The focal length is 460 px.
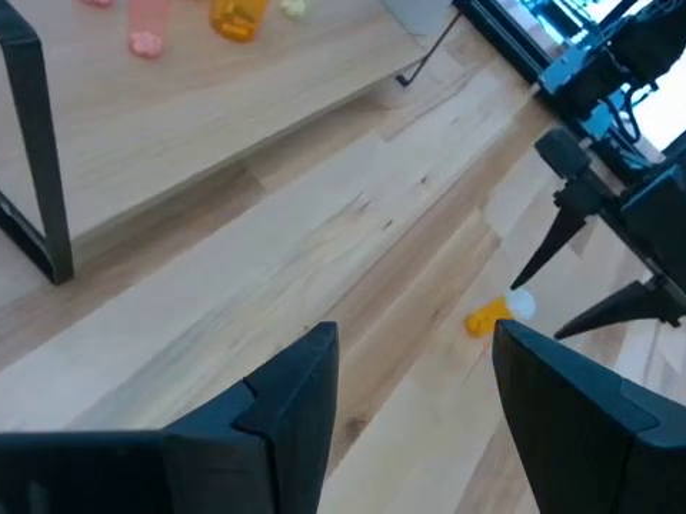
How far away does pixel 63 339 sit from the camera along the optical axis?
270mm

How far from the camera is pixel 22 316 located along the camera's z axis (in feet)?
0.88

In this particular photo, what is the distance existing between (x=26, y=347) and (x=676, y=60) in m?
0.70

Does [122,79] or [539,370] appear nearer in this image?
[539,370]

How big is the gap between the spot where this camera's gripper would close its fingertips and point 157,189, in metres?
0.23

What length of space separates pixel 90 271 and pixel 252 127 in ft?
0.47

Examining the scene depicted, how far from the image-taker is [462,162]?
19.84 inches

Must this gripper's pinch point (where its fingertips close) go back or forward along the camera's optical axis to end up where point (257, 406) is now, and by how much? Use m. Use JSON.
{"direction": "back", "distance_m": 0.042}

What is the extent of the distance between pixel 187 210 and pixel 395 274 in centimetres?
17.2

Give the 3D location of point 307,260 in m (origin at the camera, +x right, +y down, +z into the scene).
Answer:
(-0.026, 0.003, 0.363)

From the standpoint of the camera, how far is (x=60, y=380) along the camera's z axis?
0.26m

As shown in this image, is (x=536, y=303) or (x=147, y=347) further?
(x=536, y=303)

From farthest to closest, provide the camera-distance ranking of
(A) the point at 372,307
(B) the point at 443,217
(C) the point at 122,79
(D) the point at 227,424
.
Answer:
(B) the point at 443,217
(A) the point at 372,307
(C) the point at 122,79
(D) the point at 227,424

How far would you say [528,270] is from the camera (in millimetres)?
330

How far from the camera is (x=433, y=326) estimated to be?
38.6cm

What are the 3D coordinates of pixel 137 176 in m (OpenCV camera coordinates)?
(-0.121, -0.048, 0.284)

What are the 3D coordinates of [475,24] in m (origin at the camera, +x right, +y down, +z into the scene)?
(0.194, -0.340, 0.665)

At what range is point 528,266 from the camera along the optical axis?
32.9 cm

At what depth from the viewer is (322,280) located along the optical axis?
36.0 centimetres

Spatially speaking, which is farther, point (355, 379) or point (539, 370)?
point (355, 379)

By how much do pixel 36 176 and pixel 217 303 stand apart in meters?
0.15

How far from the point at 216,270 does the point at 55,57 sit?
16.3 cm

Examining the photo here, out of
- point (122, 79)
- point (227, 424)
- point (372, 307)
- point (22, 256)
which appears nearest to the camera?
point (227, 424)

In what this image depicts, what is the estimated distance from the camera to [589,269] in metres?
0.52

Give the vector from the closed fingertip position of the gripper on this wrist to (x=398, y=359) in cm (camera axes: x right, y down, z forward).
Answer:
(2.6, 5.9, 24.8)

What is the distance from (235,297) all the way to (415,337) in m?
0.15

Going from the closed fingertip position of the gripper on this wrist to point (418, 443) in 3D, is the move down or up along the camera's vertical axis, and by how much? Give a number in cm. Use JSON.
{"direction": "down", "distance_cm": 11.5}
